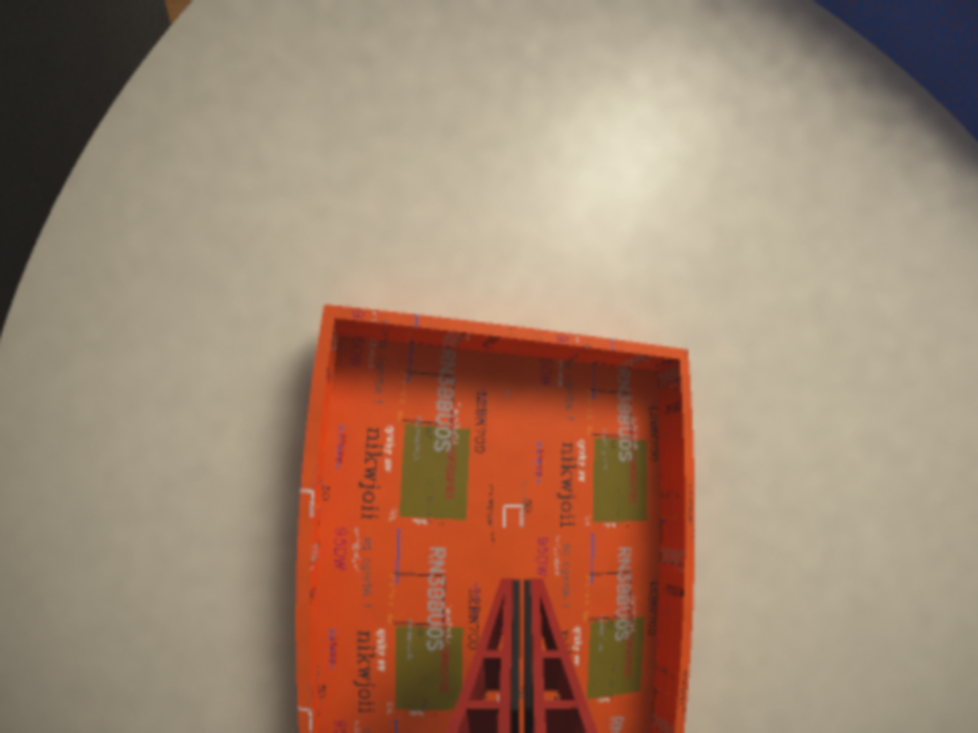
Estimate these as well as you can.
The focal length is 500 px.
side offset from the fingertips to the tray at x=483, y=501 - left 1.2 centimetres
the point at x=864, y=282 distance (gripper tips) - 26.2 centimetres
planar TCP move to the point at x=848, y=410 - right 16.3 centimetres, up 1.3 centimetres
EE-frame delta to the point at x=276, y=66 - left 10.9 centimetres, up 17.2 centimetres, forward 10.4 centimetres
